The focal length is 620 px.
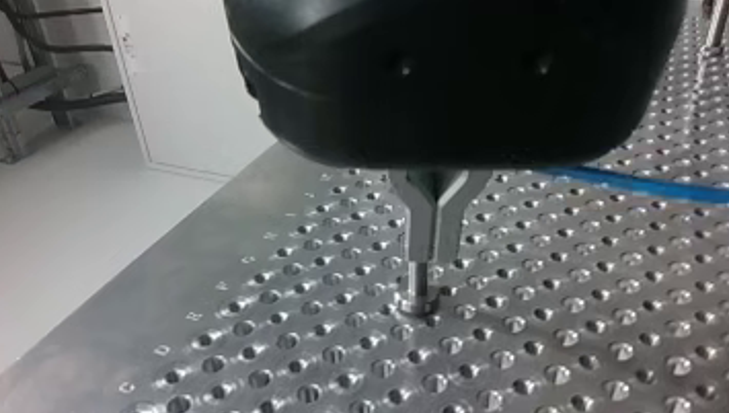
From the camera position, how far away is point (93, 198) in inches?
64.98

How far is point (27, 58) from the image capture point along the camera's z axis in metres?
1.85

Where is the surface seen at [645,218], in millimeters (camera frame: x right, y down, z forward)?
(139, 6, 305)

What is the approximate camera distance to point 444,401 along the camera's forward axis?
22.0cm

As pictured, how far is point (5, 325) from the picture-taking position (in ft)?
4.20

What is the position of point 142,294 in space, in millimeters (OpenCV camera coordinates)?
(-96, 38, 275)

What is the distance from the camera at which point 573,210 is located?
1.036 ft

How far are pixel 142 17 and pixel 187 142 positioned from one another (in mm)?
322

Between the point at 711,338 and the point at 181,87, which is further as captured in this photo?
the point at 181,87

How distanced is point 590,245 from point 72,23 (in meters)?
1.90

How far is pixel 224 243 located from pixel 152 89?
4.608ft

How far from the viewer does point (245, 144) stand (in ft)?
5.14

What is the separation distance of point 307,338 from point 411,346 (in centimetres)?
4.2

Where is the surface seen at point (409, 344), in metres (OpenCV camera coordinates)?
(0.018, 0.054, 0.243)

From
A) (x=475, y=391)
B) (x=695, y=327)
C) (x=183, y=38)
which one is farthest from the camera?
(x=183, y=38)

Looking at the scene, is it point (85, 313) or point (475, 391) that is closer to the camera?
point (475, 391)

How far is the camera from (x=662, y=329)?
243mm

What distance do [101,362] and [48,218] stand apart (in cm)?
150.7

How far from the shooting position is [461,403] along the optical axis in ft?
0.72

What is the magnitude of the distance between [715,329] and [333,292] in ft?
0.51

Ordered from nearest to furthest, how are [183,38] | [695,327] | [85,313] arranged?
[695,327], [85,313], [183,38]

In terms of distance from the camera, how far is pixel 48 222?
61.94 inches

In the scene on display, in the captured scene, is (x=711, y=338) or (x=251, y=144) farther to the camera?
(x=251, y=144)
